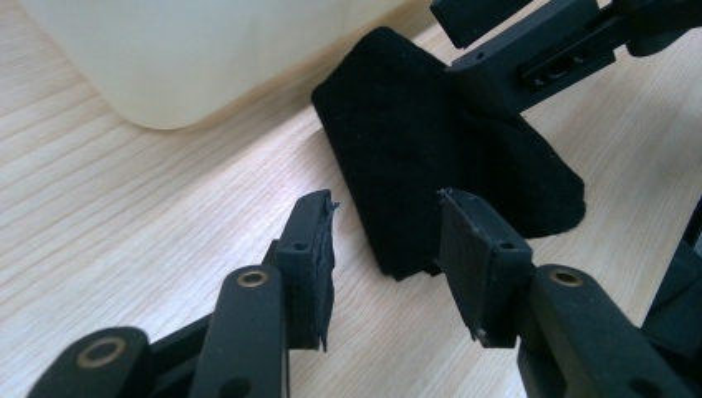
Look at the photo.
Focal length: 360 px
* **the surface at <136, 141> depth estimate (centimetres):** 15.6
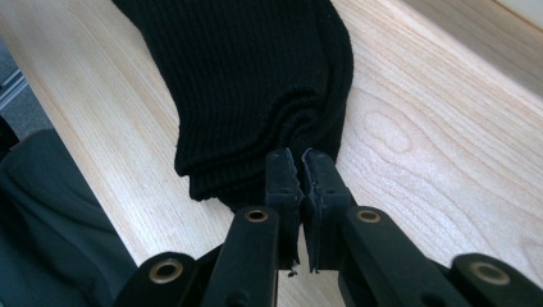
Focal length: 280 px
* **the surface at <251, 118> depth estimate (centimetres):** 11.1
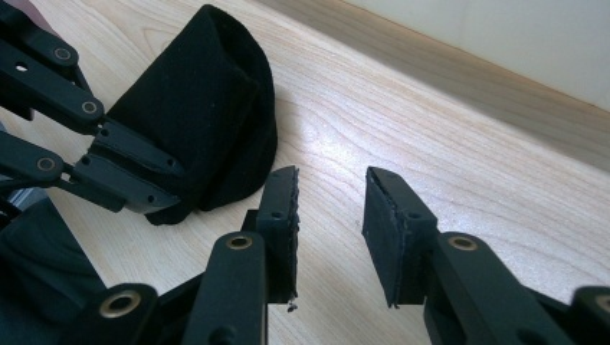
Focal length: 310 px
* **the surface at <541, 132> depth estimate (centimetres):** 13.1
